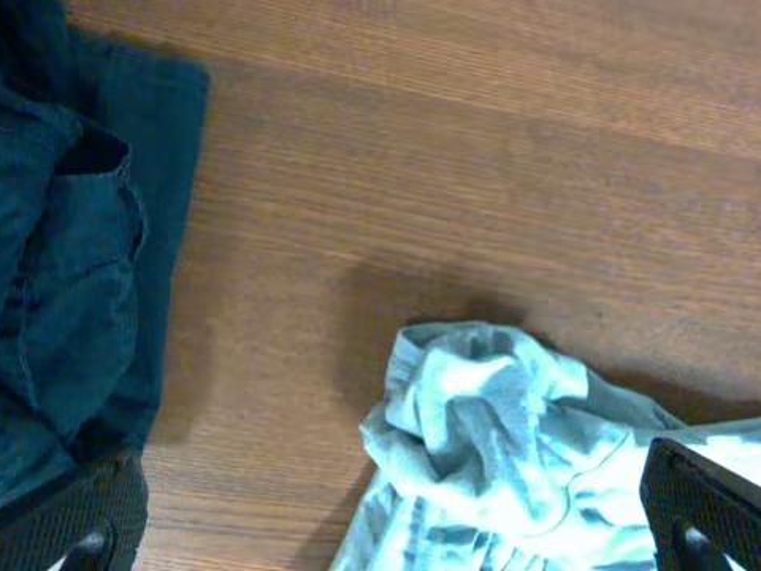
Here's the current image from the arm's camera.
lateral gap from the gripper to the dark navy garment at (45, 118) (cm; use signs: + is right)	-14.4
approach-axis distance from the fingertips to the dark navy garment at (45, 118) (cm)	14.7
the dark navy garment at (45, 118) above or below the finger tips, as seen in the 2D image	above
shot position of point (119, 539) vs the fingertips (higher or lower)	lower
